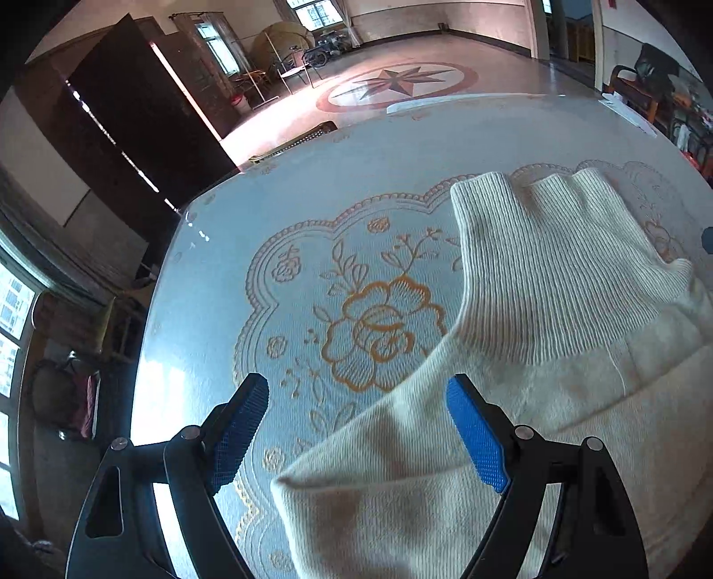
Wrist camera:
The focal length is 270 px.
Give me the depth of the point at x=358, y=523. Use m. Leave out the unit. 0.131
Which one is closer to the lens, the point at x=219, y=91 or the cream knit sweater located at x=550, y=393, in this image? cream knit sweater located at x=550, y=393
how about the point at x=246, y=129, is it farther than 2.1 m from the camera Yes.
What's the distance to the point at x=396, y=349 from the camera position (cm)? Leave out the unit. 18.3
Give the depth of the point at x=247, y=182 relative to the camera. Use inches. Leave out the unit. 15.1
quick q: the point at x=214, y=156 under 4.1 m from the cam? Yes.
